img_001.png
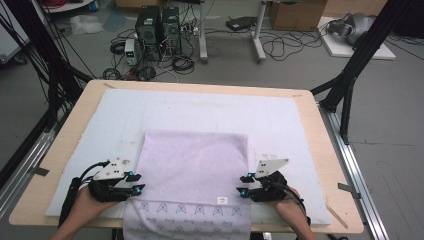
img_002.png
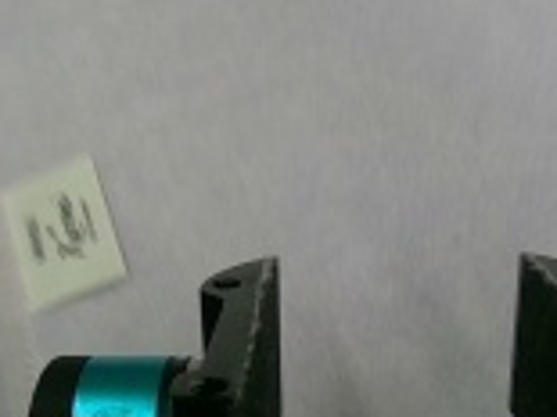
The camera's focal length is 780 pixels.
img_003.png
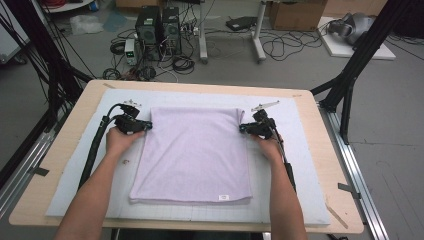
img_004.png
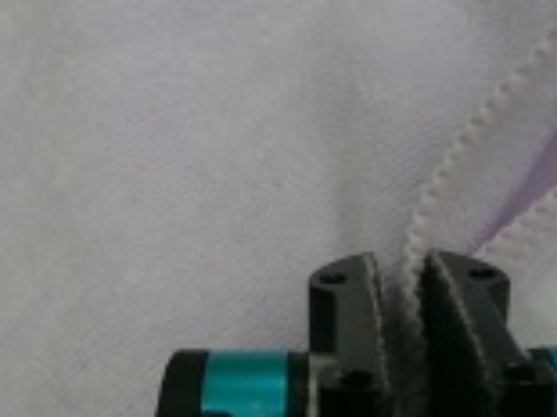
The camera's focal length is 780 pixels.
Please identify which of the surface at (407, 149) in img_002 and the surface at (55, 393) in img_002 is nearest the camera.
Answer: When the surface at (407, 149) in img_002 and the surface at (55, 393) in img_002 are compared by distance to the camera, the closer is the surface at (55, 393) in img_002.
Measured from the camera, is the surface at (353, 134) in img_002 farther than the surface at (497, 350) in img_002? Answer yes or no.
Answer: Yes
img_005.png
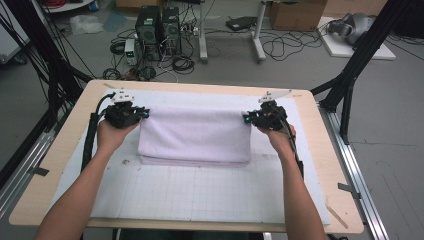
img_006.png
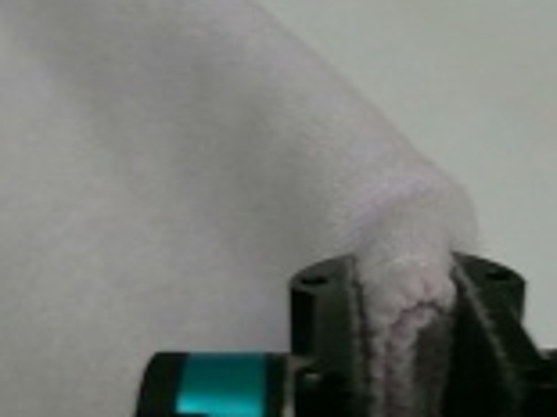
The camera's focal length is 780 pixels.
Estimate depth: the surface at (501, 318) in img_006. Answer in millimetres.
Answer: The estimated depth of the surface at (501, 318) in img_006 from the camera is 89 millimetres.
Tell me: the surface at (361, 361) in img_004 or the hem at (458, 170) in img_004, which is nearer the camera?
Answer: In the depth comparison of the surface at (361, 361) in img_004 and the hem at (458, 170) in img_004, the closer one is the surface at (361, 361) in img_004.
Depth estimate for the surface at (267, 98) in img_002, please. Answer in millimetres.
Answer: The surface at (267, 98) in img_002 lies at roughly 167 millimetres from the camera.
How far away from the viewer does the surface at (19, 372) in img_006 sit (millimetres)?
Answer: The distance between the camera and the surface at (19, 372) in img_006 comes out to 178 millimetres.
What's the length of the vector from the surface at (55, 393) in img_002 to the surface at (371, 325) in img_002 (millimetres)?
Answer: As the crow flies, the surface at (55, 393) in img_002 to the surface at (371, 325) in img_002 is 66 millimetres.
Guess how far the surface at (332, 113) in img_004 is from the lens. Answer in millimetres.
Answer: The depth of the surface at (332, 113) in img_004 is 135 millimetres.
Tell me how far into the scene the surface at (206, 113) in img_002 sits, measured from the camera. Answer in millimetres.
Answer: From where the picture was taken, the surface at (206, 113) in img_002 is about 167 millimetres away.
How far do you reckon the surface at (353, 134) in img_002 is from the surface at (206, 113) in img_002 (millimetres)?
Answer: distance from the surface at (353, 134) in img_002 to the surface at (206, 113) in img_002 is roughly 32 millimetres
